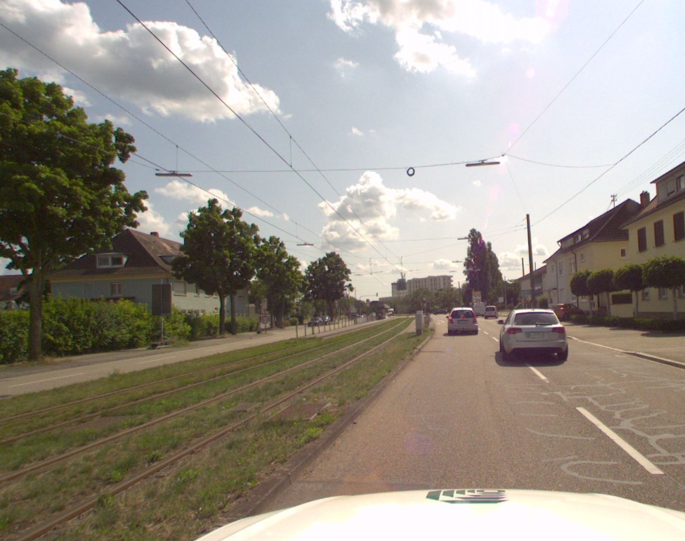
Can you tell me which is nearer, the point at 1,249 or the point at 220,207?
the point at 1,249

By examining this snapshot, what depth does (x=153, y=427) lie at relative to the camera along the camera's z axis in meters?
8.01

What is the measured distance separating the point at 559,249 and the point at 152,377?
4863cm

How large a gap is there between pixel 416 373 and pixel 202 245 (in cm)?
3836

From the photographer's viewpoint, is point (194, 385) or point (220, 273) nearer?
point (194, 385)

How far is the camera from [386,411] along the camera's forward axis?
7.23m

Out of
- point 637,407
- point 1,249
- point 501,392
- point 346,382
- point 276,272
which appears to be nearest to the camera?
point 637,407

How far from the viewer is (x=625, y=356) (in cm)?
1231

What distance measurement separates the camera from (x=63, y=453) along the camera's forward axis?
679 centimetres

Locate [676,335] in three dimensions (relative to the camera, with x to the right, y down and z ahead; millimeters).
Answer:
(13456, 2504, 16895)

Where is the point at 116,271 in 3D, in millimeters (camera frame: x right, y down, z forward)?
(-20195, 339, 52011)

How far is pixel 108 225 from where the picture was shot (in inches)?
1034

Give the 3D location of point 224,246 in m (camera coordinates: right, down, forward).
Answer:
(-9.71, -1.92, 46.98)

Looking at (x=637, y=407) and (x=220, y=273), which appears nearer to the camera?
(x=637, y=407)

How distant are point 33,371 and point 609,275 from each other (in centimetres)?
2956

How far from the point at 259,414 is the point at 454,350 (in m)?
10.3

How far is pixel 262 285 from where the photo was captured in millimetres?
76178

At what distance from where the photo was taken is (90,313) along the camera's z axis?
31.4m

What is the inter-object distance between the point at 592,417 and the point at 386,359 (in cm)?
914

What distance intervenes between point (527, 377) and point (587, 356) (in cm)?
417

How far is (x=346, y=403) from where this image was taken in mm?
7863

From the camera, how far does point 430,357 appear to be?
14.5 meters

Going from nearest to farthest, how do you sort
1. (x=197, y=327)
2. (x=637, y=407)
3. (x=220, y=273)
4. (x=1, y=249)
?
(x=637, y=407)
(x=1, y=249)
(x=197, y=327)
(x=220, y=273)
